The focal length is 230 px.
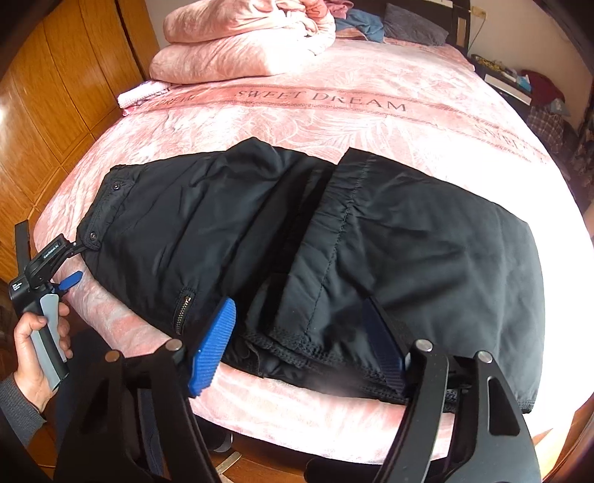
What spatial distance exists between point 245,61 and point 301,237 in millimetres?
660

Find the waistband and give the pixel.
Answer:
(100, 207)

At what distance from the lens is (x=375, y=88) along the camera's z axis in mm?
450

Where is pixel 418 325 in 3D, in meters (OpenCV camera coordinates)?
(0.078, 0.053, 0.126)

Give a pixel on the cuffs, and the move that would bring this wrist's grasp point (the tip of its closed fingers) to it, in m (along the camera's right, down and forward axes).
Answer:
(297, 334), offset (-0.002, 0.022, 0.009)

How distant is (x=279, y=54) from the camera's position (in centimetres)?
52.3

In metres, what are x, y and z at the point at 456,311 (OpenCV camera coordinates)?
(0.111, 0.047, 0.125)

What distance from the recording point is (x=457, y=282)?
136mm

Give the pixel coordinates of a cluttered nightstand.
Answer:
(520,81)

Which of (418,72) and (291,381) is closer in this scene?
(291,381)

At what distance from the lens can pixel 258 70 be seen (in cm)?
53.5

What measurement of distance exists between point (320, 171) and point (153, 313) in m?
0.23

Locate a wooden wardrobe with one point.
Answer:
[48,93]

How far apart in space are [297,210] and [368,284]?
0.10 m

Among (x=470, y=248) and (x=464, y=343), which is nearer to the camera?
(x=464, y=343)

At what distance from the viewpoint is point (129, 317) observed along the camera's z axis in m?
0.20

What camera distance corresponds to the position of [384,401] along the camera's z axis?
0.14 m

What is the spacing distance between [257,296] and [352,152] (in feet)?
0.55

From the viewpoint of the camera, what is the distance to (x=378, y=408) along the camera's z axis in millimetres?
141

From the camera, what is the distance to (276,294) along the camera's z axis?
0.508ft

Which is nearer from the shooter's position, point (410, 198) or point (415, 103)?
point (410, 198)
